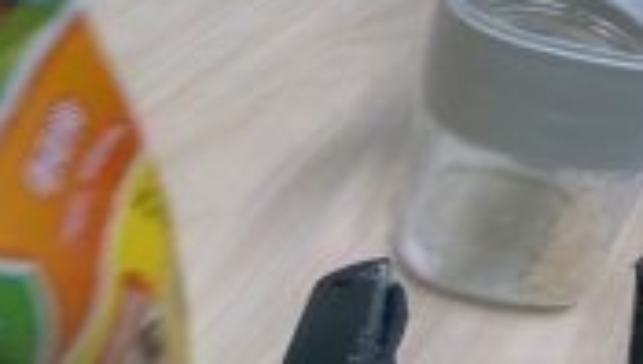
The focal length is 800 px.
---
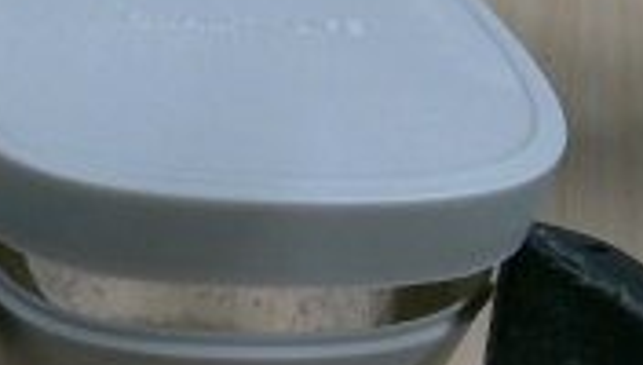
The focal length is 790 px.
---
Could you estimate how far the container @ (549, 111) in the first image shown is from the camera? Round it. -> 0.20 m
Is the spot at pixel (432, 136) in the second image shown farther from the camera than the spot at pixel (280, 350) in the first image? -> no
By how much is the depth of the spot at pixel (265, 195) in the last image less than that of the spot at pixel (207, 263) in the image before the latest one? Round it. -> 0.20 m
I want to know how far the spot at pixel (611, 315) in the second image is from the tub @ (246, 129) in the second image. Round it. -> 0.04 m
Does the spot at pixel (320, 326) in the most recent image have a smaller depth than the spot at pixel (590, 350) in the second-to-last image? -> yes
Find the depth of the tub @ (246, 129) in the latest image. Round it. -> 0.08 m
